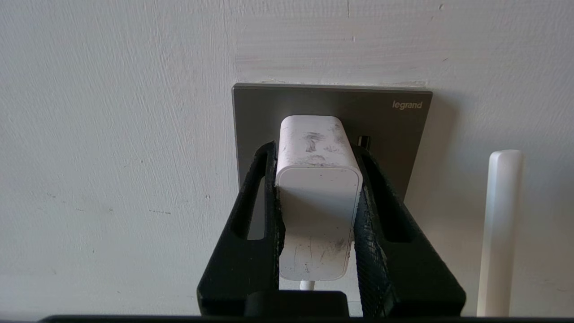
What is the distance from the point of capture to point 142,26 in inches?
4.75

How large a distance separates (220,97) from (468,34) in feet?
0.361

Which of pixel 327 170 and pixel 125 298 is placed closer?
pixel 327 170

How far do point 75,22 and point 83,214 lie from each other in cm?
10.9

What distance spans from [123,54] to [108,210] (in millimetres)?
94

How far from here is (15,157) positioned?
15.4cm

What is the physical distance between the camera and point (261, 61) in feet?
0.420

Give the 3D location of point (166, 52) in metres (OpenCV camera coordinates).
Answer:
(-0.051, -0.047, 0.126)

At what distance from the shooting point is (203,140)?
0.485 feet

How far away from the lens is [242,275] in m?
0.069

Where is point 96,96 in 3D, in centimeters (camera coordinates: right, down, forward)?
(-8.8, -3.1, 13.6)

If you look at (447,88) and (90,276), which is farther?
(90,276)

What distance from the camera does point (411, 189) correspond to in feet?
0.528

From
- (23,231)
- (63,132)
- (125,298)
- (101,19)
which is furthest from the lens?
(125,298)

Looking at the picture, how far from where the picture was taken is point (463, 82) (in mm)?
131

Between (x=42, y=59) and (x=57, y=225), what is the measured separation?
0.342ft

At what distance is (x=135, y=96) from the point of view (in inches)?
5.36

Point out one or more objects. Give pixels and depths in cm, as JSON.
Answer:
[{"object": "dark grey wall socket", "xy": [386, 118], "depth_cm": 13.4}, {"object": "white adapter", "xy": [318, 179], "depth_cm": 9.6}]
